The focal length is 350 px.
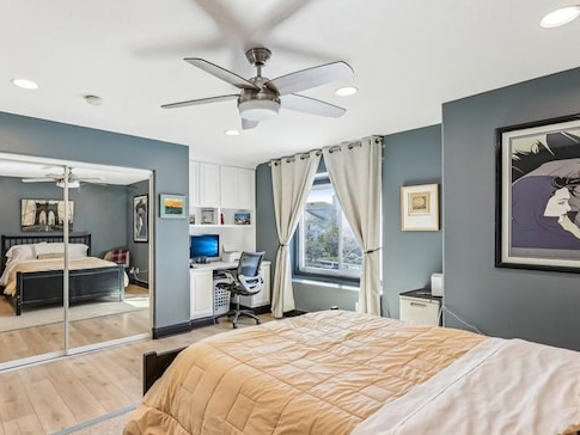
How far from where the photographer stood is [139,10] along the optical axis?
1710 mm

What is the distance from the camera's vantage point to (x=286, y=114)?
133 inches

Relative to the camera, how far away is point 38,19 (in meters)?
1.73

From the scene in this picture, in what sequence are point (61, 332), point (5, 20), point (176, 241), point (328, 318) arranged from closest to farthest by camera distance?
1. point (5, 20)
2. point (328, 318)
3. point (61, 332)
4. point (176, 241)

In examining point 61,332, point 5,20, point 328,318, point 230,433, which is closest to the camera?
point 230,433

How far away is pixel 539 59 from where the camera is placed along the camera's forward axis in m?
2.48

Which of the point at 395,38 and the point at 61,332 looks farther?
the point at 61,332

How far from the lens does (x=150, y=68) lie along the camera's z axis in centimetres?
232

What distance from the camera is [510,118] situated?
291 cm

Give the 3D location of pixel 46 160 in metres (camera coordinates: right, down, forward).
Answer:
(-2.48, -0.57, 3.31)

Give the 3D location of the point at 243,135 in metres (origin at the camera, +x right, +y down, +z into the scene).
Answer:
(-0.56, -0.94, 4.03)

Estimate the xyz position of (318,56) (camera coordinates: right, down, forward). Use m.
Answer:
(0.17, -1.01, 2.27)

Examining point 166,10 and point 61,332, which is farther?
point 61,332

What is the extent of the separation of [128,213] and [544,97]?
158 inches

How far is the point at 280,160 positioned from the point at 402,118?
2.10 metres

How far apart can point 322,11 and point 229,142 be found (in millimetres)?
2709

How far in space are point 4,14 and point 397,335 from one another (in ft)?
9.13

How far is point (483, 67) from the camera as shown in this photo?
2.56 meters

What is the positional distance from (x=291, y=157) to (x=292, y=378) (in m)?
4.06

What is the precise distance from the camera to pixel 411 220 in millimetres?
4068

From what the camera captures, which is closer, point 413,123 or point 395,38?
point 395,38

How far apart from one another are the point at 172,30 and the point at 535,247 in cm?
288

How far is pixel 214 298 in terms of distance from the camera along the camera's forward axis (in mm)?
4944
